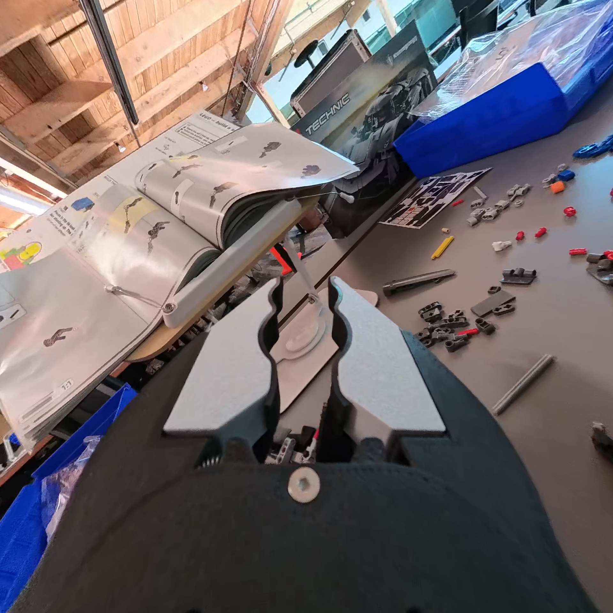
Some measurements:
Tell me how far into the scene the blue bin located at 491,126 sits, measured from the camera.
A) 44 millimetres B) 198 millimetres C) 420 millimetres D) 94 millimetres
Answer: C
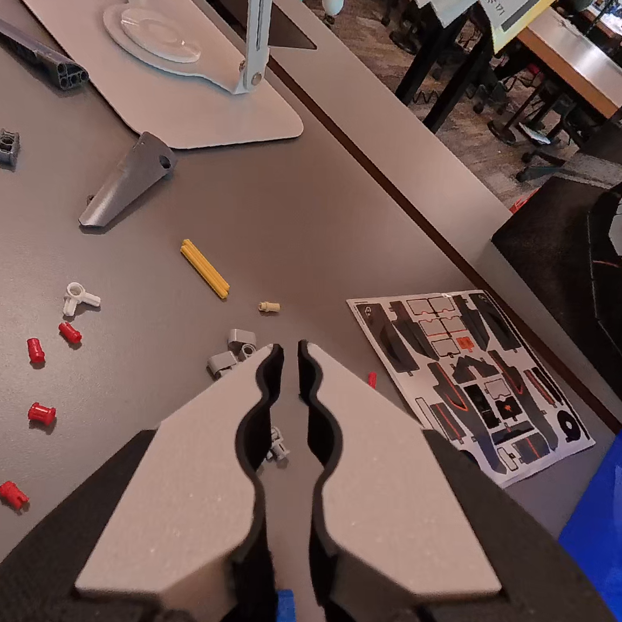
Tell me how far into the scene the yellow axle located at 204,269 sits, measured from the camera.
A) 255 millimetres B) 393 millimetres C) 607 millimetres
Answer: A
